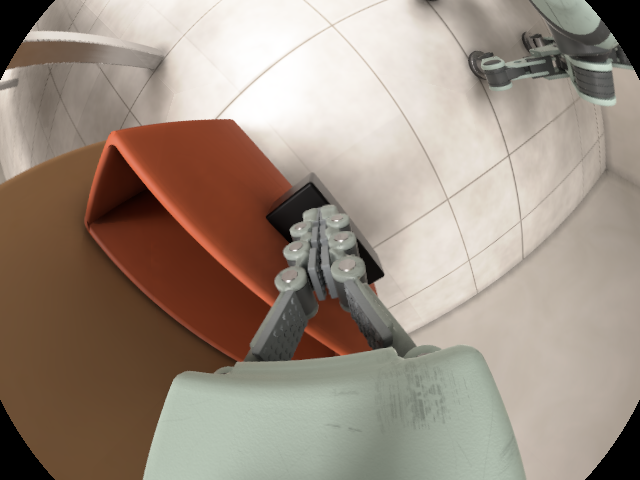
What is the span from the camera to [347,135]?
505mm

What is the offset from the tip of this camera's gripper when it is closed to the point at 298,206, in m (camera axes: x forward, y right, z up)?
(0.022, -0.019, 0.020)

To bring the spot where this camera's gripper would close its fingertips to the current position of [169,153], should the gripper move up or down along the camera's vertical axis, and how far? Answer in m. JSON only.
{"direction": "up", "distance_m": 0.050}

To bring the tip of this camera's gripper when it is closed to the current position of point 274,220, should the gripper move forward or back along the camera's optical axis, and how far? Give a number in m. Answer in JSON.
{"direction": "forward", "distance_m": 0.028}

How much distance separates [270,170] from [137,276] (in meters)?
0.189

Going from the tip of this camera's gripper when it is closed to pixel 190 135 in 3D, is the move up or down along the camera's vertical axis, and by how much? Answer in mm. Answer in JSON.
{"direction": "up", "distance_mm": 79}

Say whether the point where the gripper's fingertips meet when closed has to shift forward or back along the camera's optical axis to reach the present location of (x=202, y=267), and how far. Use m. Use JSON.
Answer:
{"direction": "forward", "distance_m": 0.050}

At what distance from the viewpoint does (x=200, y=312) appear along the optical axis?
16.9 cm

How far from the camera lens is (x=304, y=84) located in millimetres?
437

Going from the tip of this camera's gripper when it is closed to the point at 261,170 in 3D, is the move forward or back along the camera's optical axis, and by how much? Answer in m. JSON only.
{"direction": "forward", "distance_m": 0.078}

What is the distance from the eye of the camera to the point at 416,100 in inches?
17.51

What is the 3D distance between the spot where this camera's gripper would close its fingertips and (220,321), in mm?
134

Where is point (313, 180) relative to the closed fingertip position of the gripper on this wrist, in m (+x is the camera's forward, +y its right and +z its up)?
(0.021, -0.007, 0.042)

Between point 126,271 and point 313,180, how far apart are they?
17.5cm

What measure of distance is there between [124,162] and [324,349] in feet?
1.074

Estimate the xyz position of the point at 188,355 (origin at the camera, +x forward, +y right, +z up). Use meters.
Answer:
(0.140, -0.111, -0.097)

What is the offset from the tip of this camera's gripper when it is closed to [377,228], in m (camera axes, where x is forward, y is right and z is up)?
(0.490, 0.173, 0.029)

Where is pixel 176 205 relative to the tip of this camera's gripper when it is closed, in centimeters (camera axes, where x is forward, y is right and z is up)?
(-5.1, -8.0, 1.2)

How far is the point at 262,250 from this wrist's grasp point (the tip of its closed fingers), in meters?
0.045

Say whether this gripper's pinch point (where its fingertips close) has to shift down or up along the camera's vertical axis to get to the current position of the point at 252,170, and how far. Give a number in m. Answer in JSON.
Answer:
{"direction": "up", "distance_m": 0.065}
